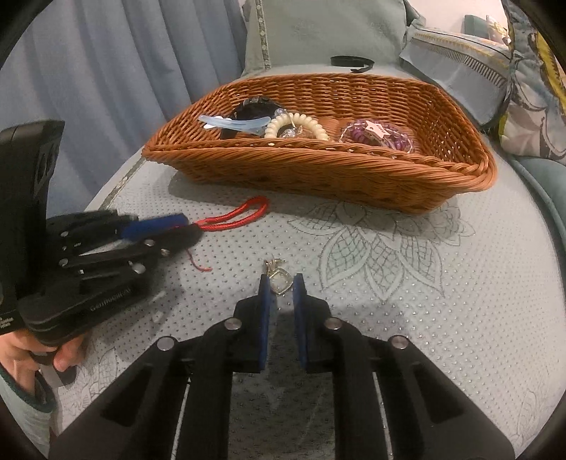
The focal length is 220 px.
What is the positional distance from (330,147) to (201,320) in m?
0.13

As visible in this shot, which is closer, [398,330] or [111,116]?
[398,330]

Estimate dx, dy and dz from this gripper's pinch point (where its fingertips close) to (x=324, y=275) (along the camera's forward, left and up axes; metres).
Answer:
(-0.001, -0.024, 0.009)

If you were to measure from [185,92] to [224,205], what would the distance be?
68.1 centimetres

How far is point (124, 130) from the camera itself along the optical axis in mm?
461

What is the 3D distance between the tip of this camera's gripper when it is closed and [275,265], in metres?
0.02

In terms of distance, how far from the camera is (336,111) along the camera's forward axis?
23.3 centimetres

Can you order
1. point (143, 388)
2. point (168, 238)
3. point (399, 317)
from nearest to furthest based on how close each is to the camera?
point (143, 388) < point (399, 317) < point (168, 238)

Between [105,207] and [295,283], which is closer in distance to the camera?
[295,283]

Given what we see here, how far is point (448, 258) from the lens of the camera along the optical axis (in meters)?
0.12

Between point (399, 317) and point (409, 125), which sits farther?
point (409, 125)

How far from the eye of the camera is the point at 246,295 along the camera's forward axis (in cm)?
12.8

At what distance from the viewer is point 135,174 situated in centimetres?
28.9

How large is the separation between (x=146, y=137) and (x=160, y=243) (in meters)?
0.60

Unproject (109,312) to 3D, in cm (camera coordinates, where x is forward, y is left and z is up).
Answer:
(7.3, 8.2, -4.0)

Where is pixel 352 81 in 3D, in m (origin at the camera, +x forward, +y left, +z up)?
(0.206, -0.084, 0.177)

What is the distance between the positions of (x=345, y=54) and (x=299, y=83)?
803 mm

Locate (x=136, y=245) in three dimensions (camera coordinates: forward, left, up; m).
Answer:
(0.117, 0.094, -0.010)

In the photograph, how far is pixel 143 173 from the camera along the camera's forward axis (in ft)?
0.91

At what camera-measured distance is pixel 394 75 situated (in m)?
0.51

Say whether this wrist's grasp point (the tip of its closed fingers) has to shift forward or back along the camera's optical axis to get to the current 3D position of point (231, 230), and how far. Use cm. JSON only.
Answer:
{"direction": "forward", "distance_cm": 3.5}

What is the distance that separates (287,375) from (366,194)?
122 millimetres

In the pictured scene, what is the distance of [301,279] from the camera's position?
0.379ft

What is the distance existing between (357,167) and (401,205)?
6.2cm

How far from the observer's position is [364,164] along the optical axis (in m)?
0.10

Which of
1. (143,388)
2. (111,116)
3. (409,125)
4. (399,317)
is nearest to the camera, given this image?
(143,388)

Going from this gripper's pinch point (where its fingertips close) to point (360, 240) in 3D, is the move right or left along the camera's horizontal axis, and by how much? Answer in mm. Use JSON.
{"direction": "right", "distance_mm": 51}
